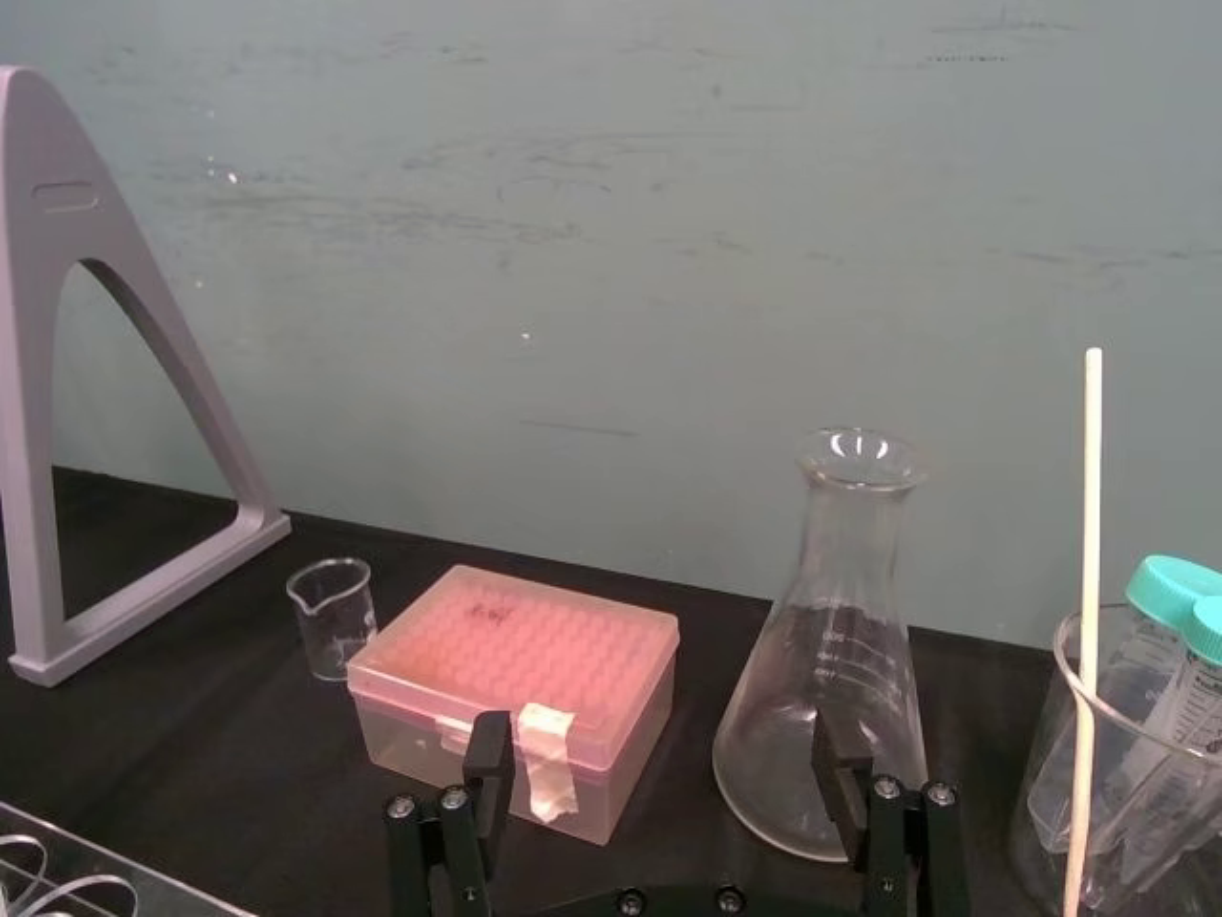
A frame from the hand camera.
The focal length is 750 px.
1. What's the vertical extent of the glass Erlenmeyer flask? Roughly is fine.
I'd say 15 cm.
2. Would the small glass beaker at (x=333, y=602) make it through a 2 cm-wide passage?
Nope
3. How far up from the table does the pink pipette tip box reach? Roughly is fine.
It's 6 cm tall.
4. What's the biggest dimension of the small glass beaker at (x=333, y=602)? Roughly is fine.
About 6 cm.
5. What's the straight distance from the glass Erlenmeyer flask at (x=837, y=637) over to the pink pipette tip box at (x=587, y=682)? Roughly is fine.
10 cm or so.
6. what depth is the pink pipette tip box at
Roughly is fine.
The depth is 29 cm.
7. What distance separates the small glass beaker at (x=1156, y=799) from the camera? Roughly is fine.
It's about 23 cm away.
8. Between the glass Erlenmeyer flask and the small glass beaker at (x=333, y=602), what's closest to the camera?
The glass Erlenmeyer flask sits closer.
